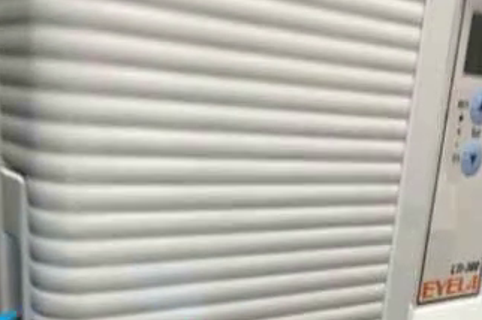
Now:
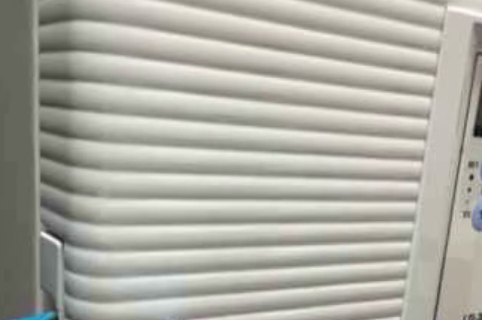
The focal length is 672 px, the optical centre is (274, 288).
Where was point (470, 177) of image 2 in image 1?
[460, 117]
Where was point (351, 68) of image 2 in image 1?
out of view
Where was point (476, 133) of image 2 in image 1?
[466, 71]
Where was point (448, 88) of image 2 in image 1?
[438, 21]
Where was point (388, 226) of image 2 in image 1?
[375, 168]
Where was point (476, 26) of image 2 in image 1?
out of view
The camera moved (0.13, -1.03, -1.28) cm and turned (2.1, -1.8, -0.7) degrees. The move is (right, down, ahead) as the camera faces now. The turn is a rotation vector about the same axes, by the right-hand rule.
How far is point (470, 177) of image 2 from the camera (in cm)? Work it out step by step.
Match in image 1: (460, 117)
Lens distortion: small
Corrected for the turn = (460, 117) rotated by (-2.1, 1.8, 0.7) degrees = (483, 144)
Parallax in y = 144 - 177 = -33 px
Pixels from centre = 144 - 288 = -144 px
Depth = (focal length * move down - pixels from centre * move ahead) / parallax = (672 * (-1.03) - (-144) * (-1.28)) / (-33) = (-692.16 - 184.32) / (-33) = -876.48 / (-33) = 26.6 cm
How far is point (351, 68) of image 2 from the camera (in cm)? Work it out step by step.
Match in image 1: out of view, so can't triangulate
Depth by eye ≈ 22.0 cm
